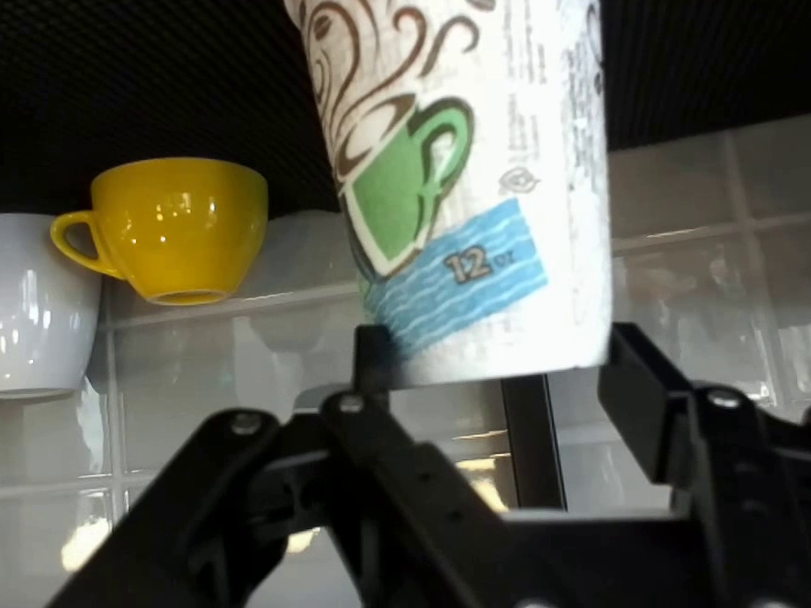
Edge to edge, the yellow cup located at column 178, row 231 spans 3.0 inches.
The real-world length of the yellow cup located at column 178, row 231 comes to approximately 4.5 inches.
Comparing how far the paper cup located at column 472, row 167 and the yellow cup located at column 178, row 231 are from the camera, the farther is the yellow cup.
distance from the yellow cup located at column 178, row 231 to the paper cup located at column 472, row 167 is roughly 8.9 inches
